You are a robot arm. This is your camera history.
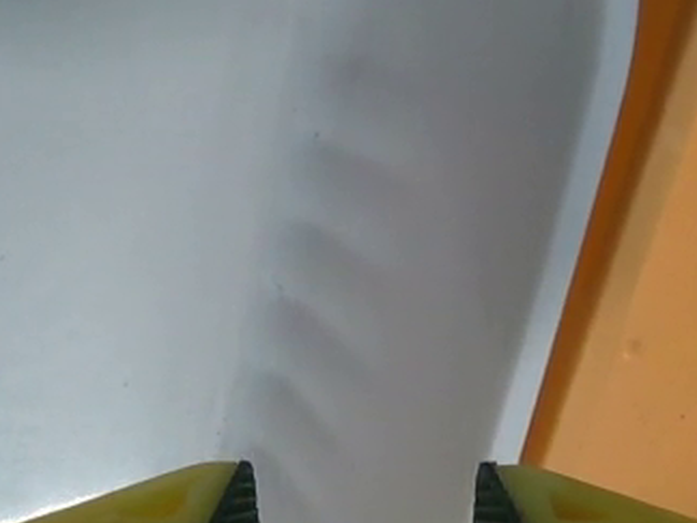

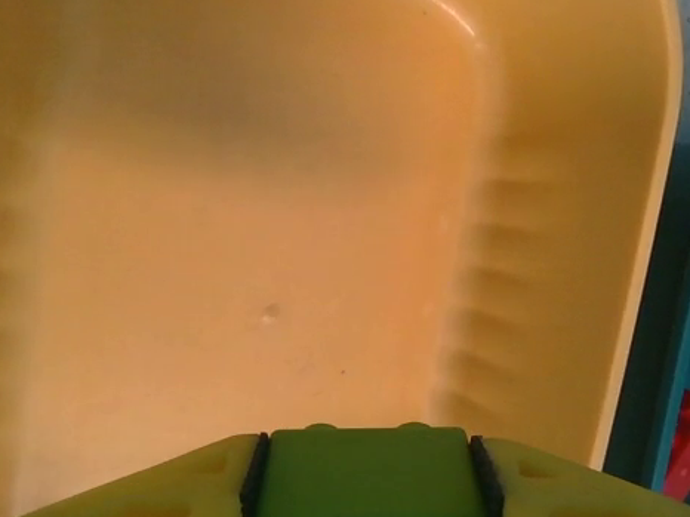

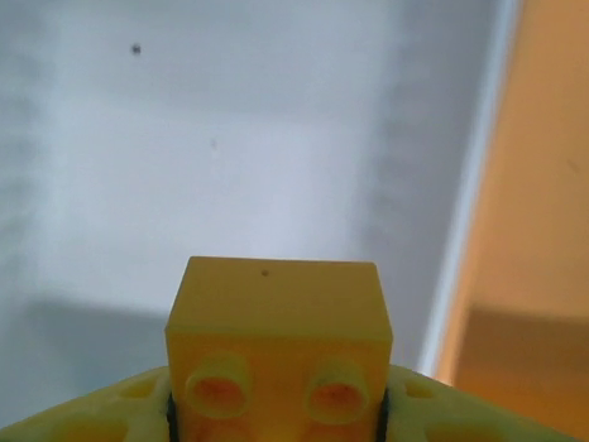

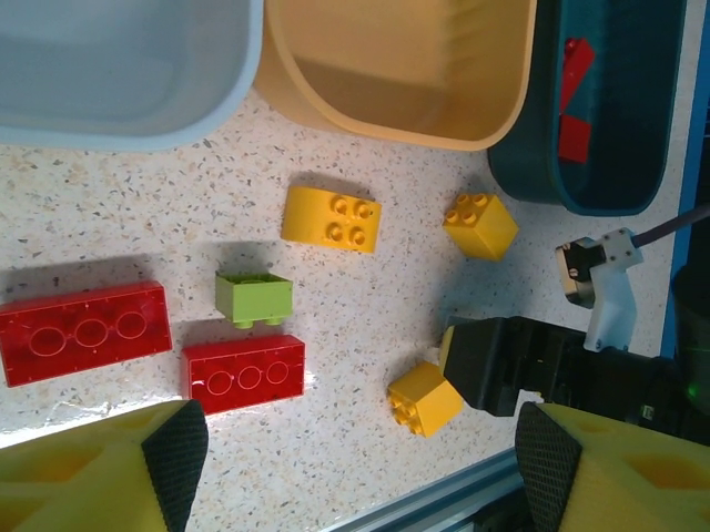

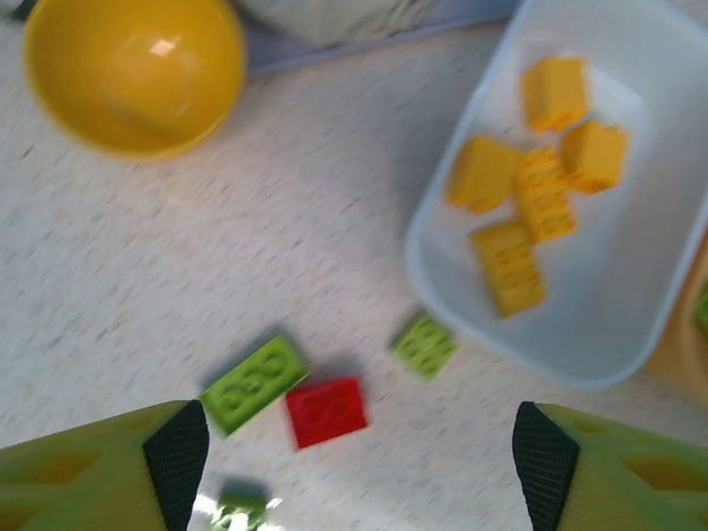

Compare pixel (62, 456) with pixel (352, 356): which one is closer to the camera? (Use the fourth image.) pixel (62, 456)
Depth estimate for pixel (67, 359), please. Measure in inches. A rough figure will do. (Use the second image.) around 6 in
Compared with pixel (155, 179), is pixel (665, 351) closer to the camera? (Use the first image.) no
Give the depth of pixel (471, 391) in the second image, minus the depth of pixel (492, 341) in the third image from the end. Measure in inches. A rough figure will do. -2 in
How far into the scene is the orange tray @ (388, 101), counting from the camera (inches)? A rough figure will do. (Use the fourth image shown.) around 11 in
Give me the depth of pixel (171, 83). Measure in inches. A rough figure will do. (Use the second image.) around 6 in
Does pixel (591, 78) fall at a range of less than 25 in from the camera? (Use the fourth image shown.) yes
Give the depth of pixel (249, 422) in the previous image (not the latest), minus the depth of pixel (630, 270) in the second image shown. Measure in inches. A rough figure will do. 4 in
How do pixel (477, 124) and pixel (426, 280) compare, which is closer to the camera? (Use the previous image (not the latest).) pixel (477, 124)
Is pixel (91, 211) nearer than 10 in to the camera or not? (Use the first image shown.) yes
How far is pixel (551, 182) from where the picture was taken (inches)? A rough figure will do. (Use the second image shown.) around 7 in
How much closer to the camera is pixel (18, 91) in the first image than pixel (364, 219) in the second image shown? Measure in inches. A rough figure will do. 2 in
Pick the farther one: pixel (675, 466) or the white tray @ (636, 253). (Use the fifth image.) the white tray @ (636, 253)
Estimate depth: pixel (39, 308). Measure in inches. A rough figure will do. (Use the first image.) around 6 in
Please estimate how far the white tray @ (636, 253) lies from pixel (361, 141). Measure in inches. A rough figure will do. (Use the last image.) around 8 in
